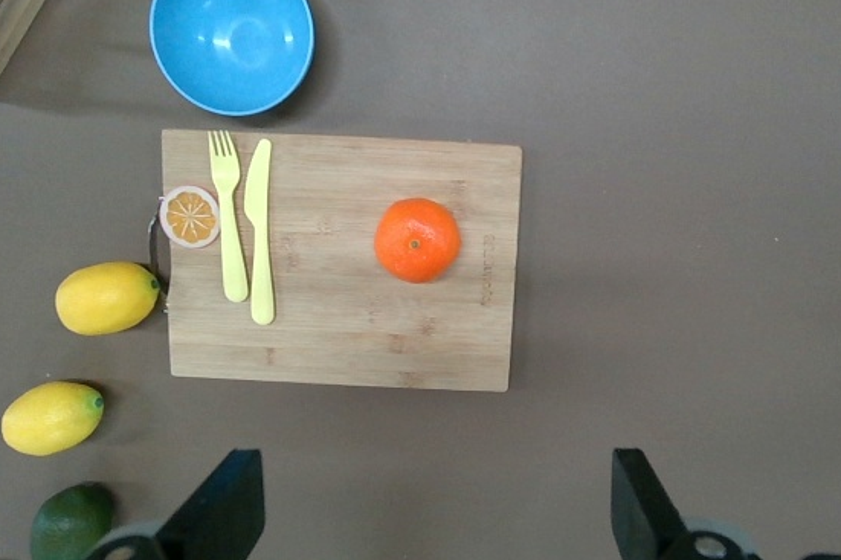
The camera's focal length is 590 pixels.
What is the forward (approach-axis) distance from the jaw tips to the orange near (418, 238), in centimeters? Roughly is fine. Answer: About 34cm.
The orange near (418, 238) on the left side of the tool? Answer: Yes.
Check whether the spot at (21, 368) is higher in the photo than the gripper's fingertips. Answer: Yes.
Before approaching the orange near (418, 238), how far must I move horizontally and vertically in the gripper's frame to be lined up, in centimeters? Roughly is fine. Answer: 4cm left, 3cm up.
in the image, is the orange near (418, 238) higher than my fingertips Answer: Yes.
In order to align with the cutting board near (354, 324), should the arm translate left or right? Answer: Left.
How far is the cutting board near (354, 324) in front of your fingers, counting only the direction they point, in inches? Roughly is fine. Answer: About 16in.
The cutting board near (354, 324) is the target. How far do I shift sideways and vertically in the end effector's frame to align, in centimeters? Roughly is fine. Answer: 11cm left, 6cm down.
